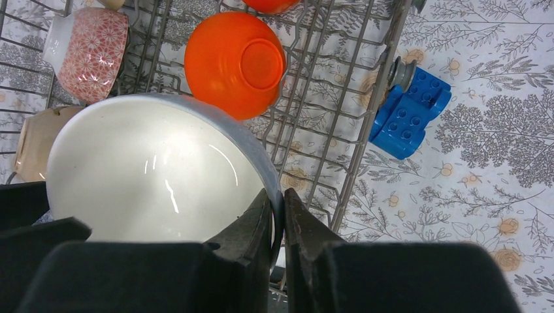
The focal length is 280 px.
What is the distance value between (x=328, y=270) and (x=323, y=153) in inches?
11.96

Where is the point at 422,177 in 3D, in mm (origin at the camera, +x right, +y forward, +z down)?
(167, 329, 20)

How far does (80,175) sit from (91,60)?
0.19 metres

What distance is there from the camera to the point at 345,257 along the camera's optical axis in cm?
3.3

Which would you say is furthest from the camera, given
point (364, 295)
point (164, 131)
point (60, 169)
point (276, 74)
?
point (276, 74)

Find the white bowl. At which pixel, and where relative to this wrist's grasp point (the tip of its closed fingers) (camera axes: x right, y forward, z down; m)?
[151, 170], offset (-0.079, 0.026, -0.012)

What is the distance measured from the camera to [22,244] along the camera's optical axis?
10.7 cm

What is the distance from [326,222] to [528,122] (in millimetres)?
250

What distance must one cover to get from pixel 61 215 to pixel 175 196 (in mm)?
60

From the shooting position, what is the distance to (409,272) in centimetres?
3.2

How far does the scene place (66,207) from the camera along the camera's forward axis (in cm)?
14.5

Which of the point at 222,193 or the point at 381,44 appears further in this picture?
the point at 381,44

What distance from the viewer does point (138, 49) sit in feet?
1.21

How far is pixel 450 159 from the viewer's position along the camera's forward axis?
1.058ft

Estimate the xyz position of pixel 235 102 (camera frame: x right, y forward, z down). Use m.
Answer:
(-0.043, 0.275, -0.056)

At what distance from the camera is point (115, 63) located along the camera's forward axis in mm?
290

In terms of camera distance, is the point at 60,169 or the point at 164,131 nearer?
the point at 60,169

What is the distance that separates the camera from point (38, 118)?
0.29 meters
